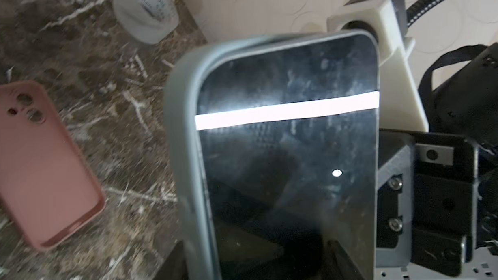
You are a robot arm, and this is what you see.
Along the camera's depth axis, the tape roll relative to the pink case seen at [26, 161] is farther.
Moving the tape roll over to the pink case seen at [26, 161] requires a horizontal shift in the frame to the left.
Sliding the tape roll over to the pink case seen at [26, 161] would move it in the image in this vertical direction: down.
